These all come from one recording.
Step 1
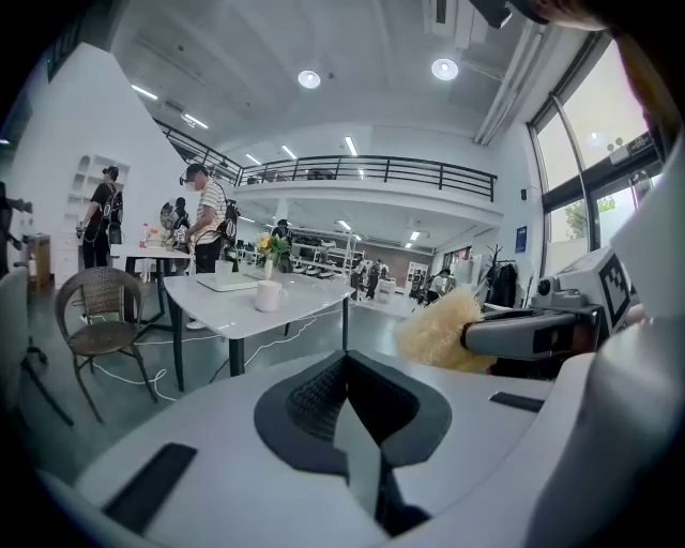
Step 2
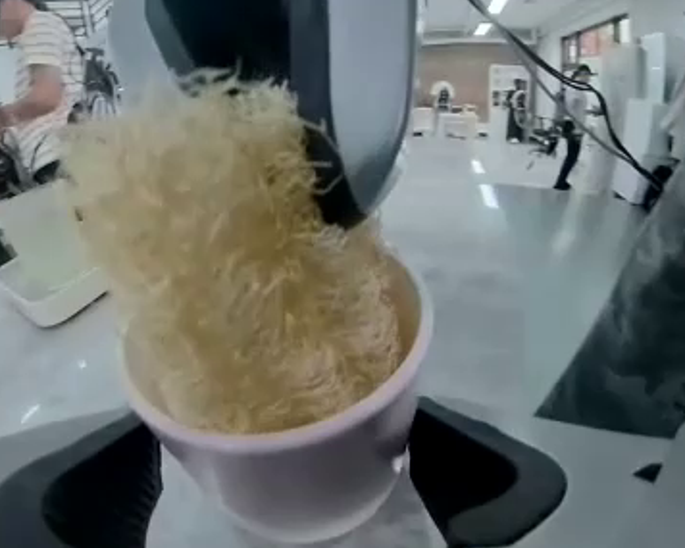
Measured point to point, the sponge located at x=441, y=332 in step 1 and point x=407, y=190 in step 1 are 11 ft apart.
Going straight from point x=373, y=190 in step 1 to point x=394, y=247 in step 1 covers 8 ft.
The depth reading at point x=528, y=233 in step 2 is 1 ft.
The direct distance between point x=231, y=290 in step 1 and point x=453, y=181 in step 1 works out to 14 ft.
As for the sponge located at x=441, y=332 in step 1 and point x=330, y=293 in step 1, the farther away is point x=330, y=293 in step 1.
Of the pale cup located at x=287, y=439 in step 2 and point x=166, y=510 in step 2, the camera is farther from point x=166, y=510 in step 2.
